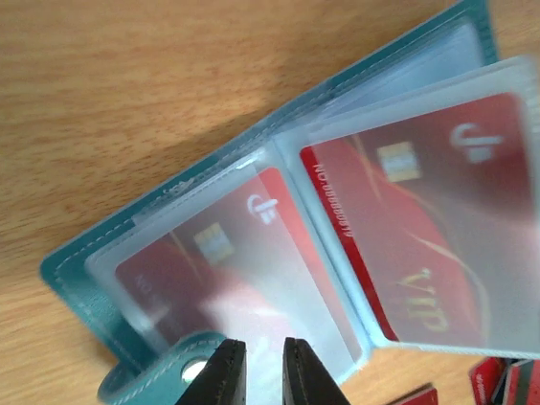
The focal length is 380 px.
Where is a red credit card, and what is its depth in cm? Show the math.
Pixel: (430, 227)
Edges: (351, 262), (535, 212)
Span in the image = sqrt((535 - 351)^2 + (262 - 212)^2) = 191 px
True span ≈ 5.4 cm
Depth = focal length * true span / span in the image = 380 * 5.4 / 191 = 10.7 cm
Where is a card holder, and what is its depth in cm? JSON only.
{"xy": [91, 272], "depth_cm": 9.7}
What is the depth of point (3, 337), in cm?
10.7
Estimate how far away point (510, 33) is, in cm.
13.8
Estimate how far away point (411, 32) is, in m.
0.122
